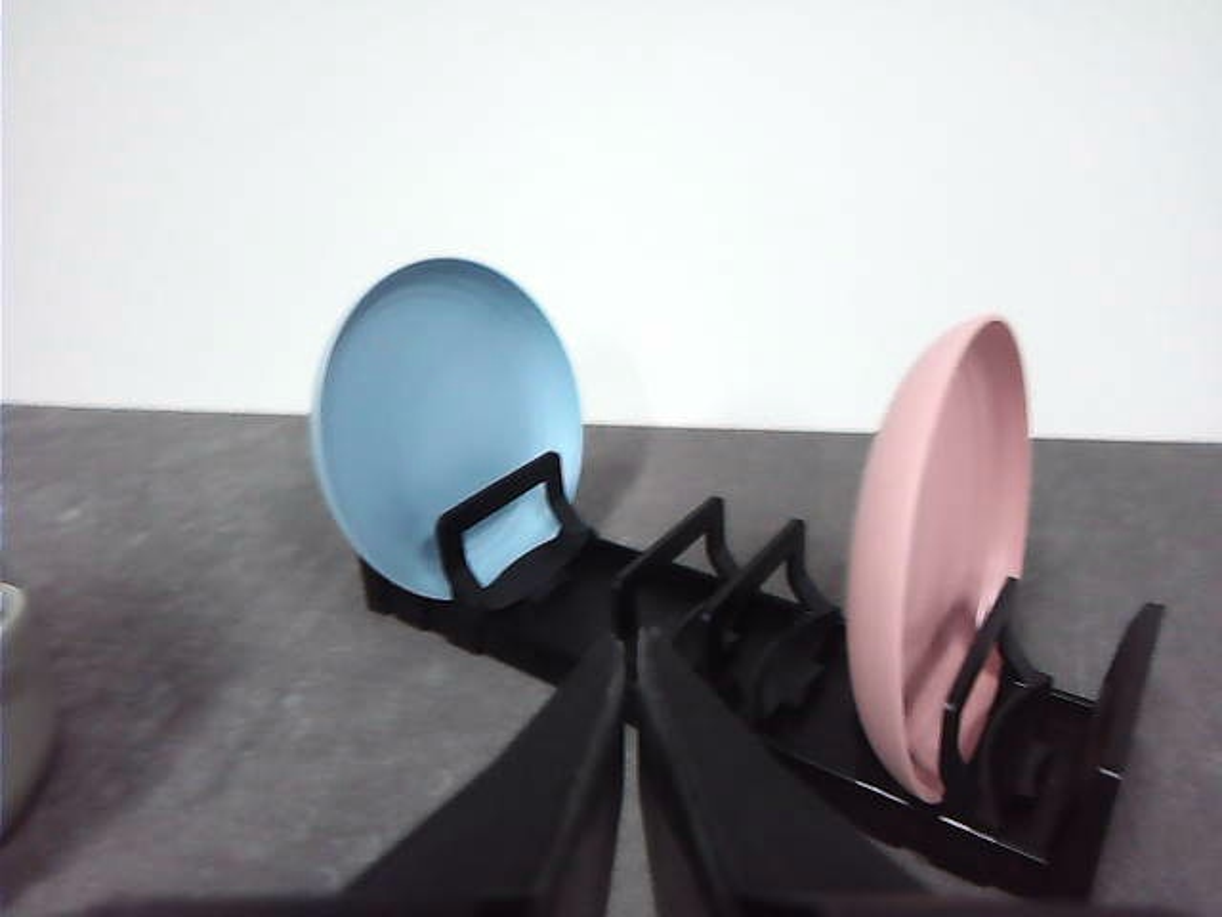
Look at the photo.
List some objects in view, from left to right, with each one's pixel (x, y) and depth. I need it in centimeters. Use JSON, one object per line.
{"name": "blue plate", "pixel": [445, 379], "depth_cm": 52.6}
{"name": "pink plate", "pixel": [940, 526], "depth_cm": 40.1}
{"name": "black dish rack", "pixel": [1032, 812], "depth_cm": 36.6}

